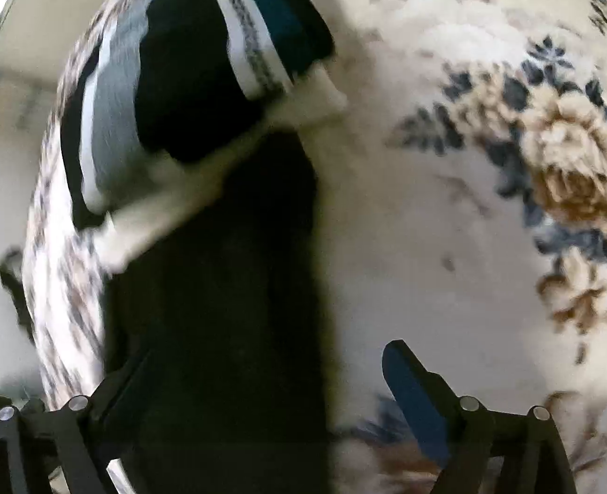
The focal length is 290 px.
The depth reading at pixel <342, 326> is 16.2 cm.
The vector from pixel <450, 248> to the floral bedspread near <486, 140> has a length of 6.2 cm.
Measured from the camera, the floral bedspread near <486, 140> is 12.2 cm away.
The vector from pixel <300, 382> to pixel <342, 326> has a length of 4.8 cm.
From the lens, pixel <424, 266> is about 13.7 cm away.
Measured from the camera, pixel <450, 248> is 13.1 cm away.
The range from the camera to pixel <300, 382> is 17.1 cm.
